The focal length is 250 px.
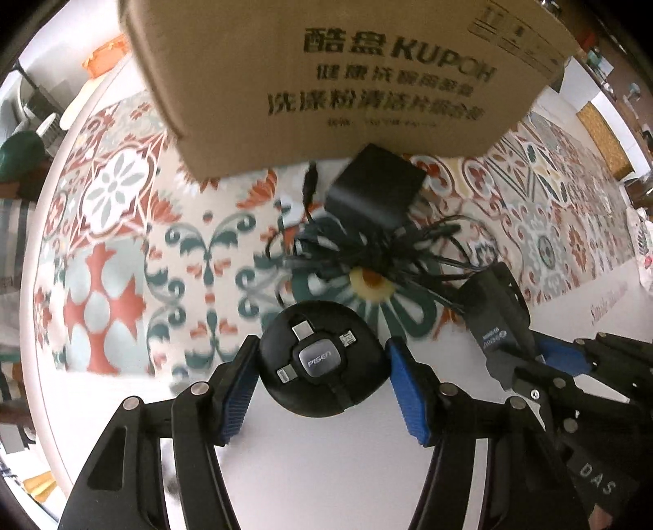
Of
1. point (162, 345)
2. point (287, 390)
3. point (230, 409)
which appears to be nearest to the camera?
point (230, 409)

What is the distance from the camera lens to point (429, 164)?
16.4cm

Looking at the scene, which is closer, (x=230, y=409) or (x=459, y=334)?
(x=230, y=409)

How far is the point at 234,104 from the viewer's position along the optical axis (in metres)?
0.088

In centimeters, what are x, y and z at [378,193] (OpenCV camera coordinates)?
(2.7, -4.1, 11.7)

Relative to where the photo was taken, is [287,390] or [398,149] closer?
[287,390]

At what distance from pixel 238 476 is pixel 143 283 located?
0.127 meters

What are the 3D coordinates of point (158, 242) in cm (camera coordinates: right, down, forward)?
(-10.2, -2.1, 13.0)

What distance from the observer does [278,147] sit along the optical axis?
5.04 inches

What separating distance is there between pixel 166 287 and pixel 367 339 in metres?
0.113

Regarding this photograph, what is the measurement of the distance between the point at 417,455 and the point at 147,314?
182 millimetres

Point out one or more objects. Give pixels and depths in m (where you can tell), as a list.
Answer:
- tangled black cord [367, 249]
- brown Kupoh cardboard box [347, 78]: 0.087 m
- black power adapter [373, 188]: 0.118 m
- round black Pisen cable reel [322, 361]

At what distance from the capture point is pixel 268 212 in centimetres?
14.1

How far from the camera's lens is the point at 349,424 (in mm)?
118

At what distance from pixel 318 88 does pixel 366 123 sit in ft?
0.134

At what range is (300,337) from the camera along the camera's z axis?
99 millimetres

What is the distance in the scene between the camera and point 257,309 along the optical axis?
0.128 metres

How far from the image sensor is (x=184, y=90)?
0.070 metres
